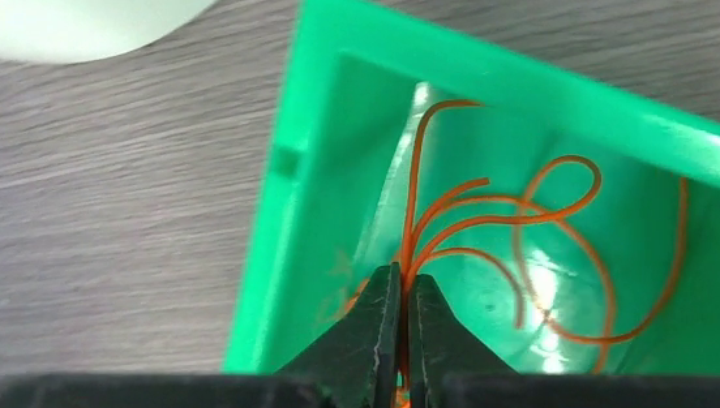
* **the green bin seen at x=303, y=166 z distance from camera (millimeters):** 118
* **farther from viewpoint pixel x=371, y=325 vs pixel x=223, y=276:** pixel x=223, y=276
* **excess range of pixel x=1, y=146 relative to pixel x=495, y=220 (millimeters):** 68
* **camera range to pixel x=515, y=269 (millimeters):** 188
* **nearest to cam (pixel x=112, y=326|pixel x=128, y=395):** pixel x=128, y=395
